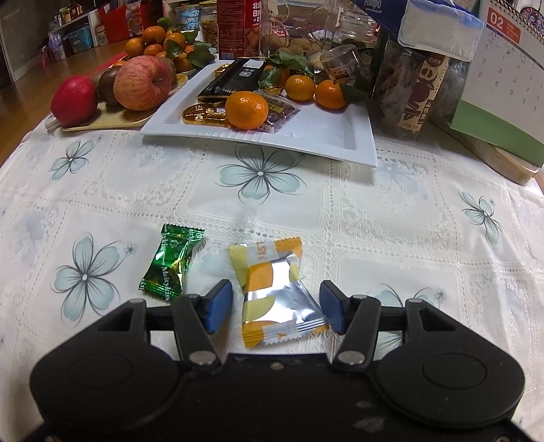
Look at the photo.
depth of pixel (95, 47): 67.6 inches
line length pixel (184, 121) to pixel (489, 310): 14.4 inches
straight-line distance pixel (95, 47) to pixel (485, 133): 129.5 inches
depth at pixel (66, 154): 9.4 inches
